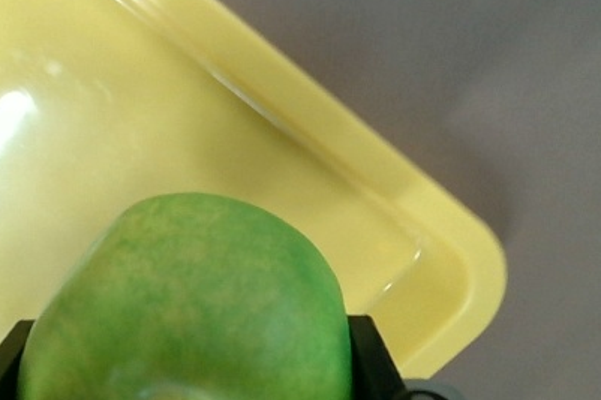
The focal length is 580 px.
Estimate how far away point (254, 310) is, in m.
0.116
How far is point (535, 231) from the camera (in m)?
0.244
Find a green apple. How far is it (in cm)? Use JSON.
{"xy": [188, 357], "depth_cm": 11.2}
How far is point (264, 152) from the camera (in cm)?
22.0
